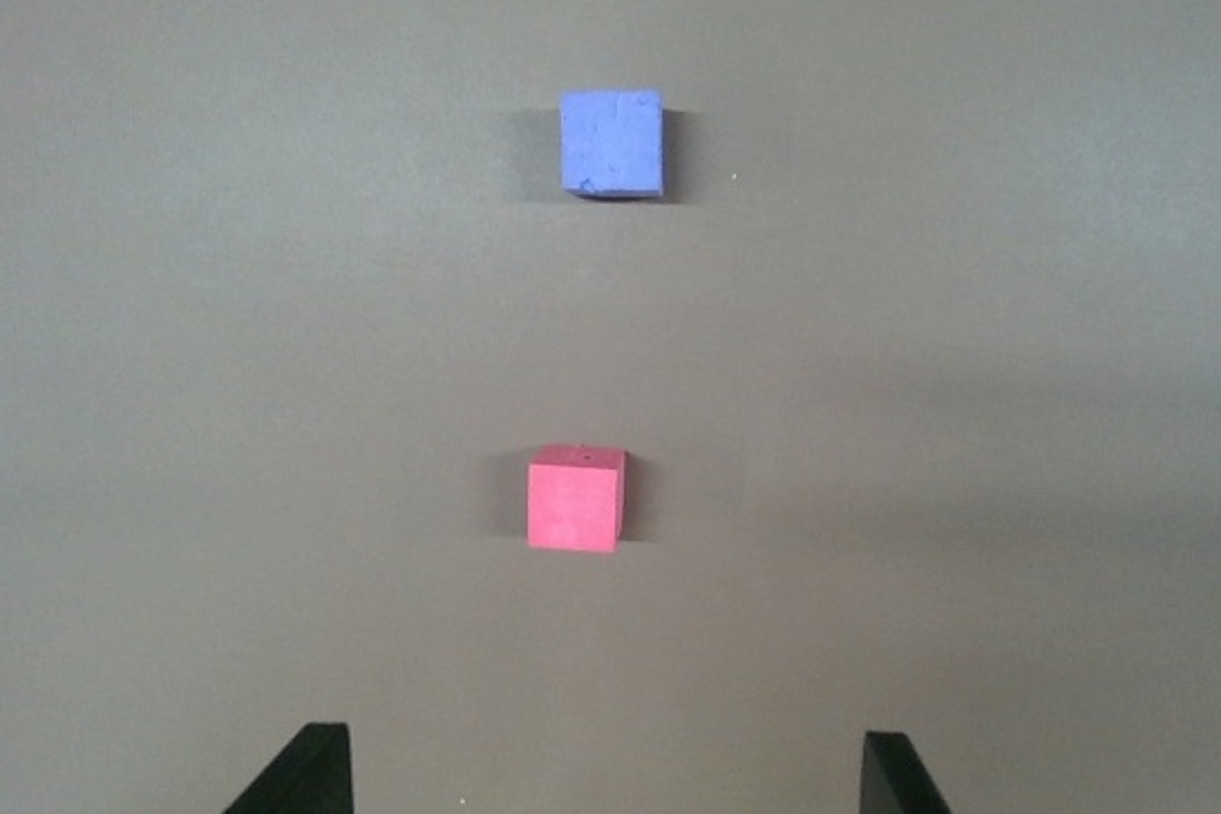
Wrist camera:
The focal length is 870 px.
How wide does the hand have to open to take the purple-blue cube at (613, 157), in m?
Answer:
Probably around 0.06 m.
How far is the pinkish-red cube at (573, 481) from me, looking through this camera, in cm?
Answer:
The pinkish-red cube at (573, 481) sits about 58 cm away.
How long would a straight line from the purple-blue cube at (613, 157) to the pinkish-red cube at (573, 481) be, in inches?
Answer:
~8 in
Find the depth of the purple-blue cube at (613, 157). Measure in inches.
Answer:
Approximately 21 in.
